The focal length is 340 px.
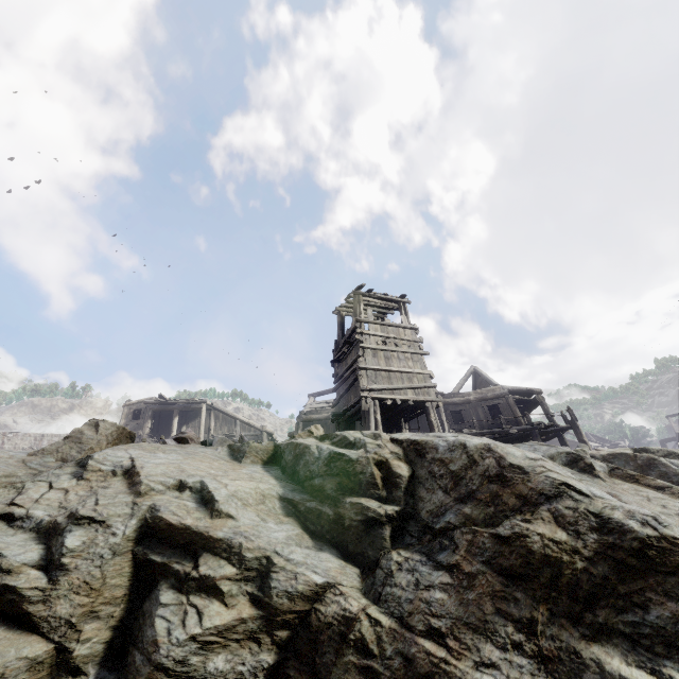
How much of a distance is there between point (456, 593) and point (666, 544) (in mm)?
2166

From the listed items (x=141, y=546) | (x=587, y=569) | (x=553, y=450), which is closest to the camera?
(x=587, y=569)

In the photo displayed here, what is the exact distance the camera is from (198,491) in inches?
185

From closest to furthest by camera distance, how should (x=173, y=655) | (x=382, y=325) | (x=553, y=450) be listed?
(x=173, y=655), (x=553, y=450), (x=382, y=325)

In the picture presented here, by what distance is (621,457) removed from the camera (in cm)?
943

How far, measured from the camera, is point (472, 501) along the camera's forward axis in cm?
442

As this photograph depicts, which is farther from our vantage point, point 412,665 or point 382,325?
point 382,325

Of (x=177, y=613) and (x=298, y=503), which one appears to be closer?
(x=177, y=613)

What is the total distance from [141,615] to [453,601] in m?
3.34

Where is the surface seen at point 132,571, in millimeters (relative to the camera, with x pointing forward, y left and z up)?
(3965, 2422, -2707)

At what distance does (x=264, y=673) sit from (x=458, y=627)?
2088 millimetres

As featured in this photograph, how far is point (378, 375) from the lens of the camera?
14.7m

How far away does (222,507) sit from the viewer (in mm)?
4332

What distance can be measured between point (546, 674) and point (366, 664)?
167 centimetres

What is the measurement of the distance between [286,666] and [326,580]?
0.87 m

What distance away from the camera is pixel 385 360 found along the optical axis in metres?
15.3

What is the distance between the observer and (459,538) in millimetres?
4016

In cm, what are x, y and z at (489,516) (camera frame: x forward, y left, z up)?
(420, -186, -218)

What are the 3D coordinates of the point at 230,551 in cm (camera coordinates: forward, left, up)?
(397, 127, -247)

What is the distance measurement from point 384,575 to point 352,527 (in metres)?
0.71

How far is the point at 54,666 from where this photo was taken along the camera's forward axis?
3.27 m

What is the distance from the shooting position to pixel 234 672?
3.45 m

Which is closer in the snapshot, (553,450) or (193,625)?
(193,625)
